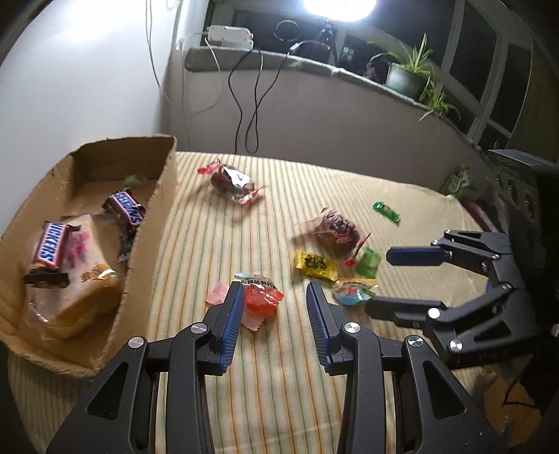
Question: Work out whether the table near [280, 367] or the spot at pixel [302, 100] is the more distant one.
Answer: spot at pixel [302, 100]

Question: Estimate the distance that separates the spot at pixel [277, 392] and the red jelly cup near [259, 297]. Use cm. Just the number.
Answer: 7.3

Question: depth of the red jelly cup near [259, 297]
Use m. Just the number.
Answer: 0.152

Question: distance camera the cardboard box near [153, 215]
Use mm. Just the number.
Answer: 150

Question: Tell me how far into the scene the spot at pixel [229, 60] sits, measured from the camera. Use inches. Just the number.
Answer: 17.3

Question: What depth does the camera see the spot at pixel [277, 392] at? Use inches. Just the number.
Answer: 4.7

